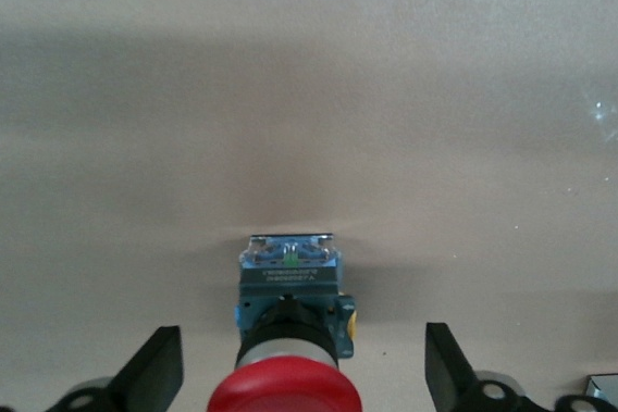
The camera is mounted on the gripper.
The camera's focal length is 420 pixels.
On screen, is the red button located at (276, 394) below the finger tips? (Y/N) Y
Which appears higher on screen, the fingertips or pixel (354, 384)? the fingertips
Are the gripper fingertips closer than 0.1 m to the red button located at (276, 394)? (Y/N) Y
